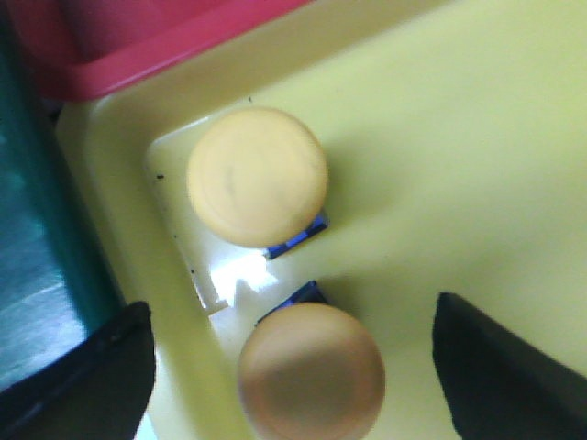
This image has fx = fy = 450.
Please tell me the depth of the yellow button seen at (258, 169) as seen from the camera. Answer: 11.8 cm
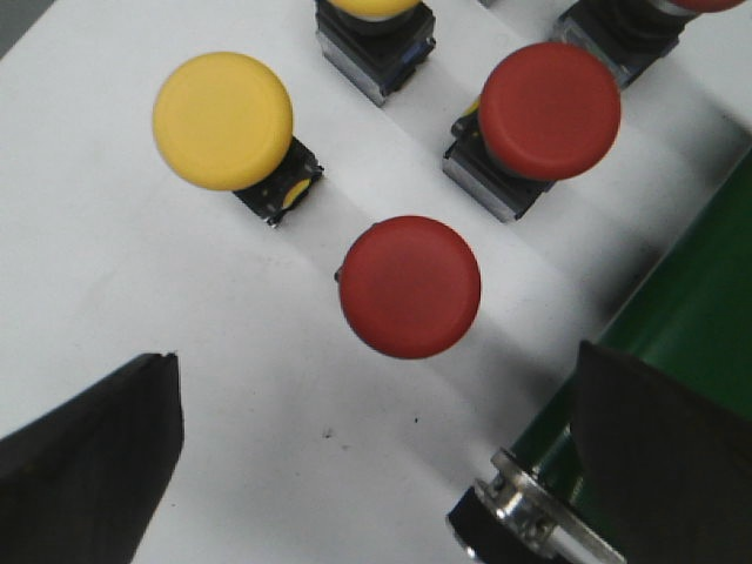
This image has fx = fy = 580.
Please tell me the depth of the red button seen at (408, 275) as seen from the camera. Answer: 15.4 cm
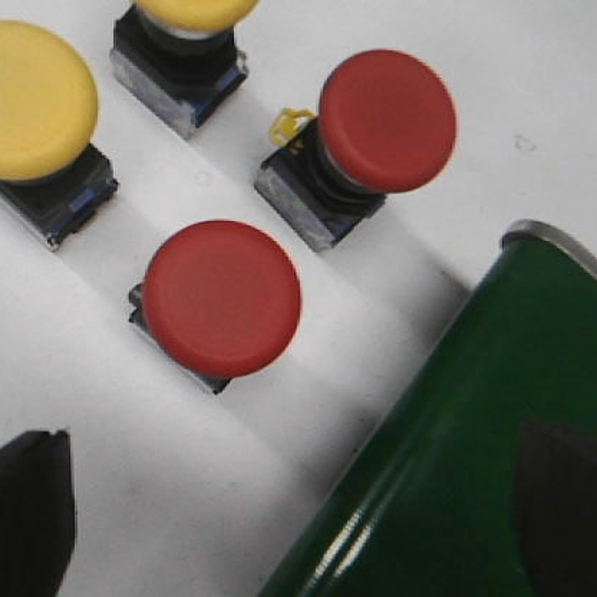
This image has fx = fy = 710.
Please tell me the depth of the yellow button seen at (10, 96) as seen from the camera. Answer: 16.3 cm
